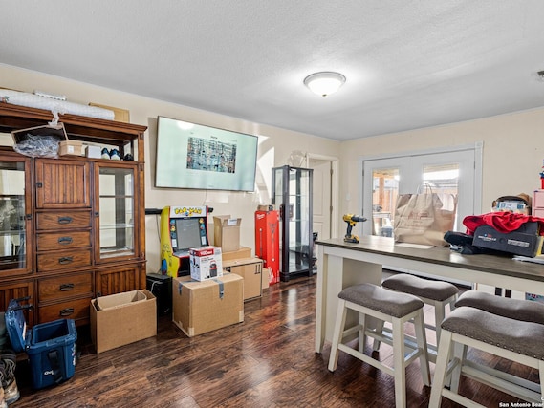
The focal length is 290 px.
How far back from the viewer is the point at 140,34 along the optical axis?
207cm

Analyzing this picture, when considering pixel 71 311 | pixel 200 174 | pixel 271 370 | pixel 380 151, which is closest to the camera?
pixel 271 370

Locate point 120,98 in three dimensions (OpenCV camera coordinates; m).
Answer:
(-1.67, -1.17, 3.20)

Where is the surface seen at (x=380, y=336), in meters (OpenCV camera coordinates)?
(0.81, 0.99, 2.13)

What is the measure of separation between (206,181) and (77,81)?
168 cm

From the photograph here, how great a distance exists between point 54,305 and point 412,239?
296 cm

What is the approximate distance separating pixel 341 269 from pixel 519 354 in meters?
1.10

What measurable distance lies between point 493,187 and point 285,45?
3532mm

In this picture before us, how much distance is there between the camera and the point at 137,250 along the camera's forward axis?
2874 millimetres

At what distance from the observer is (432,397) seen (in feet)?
4.92

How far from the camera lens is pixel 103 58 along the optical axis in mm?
2433

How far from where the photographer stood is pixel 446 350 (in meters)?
1.46

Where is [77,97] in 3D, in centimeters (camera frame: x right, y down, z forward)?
(-196, -107, 293)

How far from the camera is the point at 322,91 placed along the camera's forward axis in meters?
2.80

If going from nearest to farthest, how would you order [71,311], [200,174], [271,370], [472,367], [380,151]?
[472,367], [271,370], [71,311], [200,174], [380,151]

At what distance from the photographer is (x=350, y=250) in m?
2.08

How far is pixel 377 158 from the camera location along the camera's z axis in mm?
5142

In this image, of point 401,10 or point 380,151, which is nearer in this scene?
point 401,10

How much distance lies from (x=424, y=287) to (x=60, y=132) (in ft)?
10.5

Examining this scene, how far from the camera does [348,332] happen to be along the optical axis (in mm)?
2206

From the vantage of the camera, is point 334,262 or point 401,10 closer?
point 401,10

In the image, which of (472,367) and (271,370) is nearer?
(472,367)

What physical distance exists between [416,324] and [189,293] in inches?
72.4
